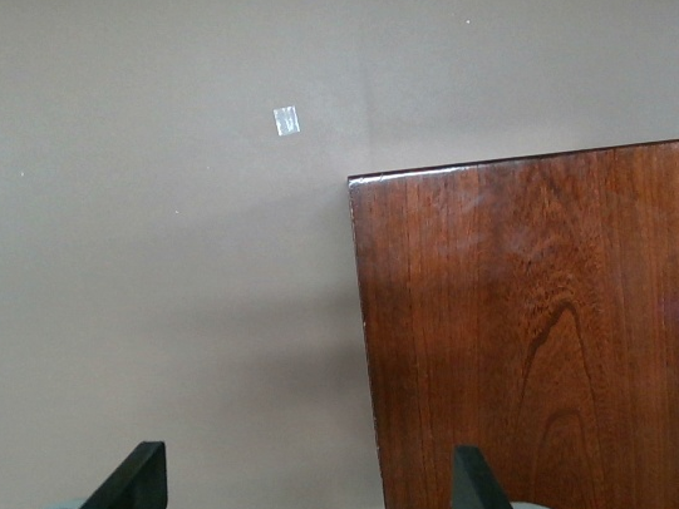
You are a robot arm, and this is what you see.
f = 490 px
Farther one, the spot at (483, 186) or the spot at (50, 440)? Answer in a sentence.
The spot at (50, 440) is the more distant one.
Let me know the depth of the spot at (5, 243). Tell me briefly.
About 0.575m.
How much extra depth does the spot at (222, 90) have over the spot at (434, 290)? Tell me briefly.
0.183m, approximately.
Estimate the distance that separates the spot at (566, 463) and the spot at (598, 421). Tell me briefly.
0.043m or so.
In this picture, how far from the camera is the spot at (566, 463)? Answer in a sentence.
Its depth is about 0.389m.
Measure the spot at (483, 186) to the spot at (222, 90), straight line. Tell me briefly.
Approximately 0.334m.
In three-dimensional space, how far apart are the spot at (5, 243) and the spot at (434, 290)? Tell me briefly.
Looks like 0.514m.
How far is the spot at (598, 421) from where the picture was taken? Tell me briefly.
Around 0.385m.
